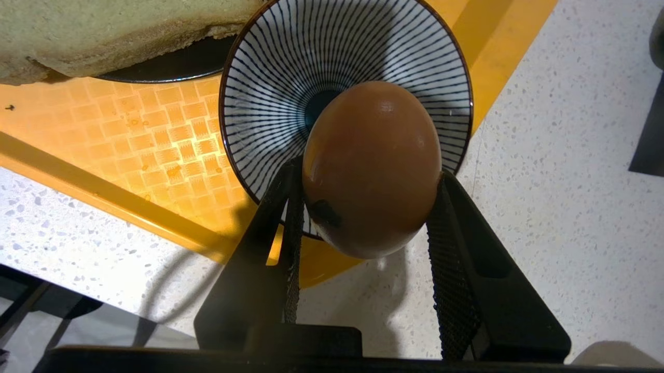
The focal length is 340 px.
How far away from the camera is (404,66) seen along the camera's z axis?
14.5 centimetres

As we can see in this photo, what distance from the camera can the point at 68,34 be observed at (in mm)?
132

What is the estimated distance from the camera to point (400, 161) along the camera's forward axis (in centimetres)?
9.8

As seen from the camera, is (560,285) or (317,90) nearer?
(317,90)

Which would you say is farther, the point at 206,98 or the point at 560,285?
the point at 560,285

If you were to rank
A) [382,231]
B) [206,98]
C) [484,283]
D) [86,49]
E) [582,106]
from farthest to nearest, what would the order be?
[582,106] → [206,98] → [86,49] → [382,231] → [484,283]

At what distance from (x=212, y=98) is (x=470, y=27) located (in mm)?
154

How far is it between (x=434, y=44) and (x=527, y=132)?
134mm

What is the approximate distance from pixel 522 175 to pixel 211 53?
8.43 inches

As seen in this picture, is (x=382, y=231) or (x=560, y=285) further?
(x=560, y=285)

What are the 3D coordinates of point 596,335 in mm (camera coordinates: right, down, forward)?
(233, 132, 297)

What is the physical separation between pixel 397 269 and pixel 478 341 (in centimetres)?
16.7

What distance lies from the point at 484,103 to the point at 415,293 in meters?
0.137

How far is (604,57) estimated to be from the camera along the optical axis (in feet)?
0.763

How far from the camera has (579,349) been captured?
300mm

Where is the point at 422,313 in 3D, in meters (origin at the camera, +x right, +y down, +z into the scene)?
(0.064, 0.092, 0.246)

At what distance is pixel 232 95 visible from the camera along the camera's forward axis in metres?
0.122

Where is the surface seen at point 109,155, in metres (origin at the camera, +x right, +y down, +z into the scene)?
(-0.118, -0.017, 0.175)

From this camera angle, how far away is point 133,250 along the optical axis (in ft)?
0.611

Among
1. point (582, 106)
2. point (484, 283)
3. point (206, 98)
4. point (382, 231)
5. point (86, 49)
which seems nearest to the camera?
point (484, 283)

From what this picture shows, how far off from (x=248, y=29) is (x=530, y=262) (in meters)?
0.256

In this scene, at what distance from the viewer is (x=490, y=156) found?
0.228 meters

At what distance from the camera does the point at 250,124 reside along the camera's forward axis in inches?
5.27
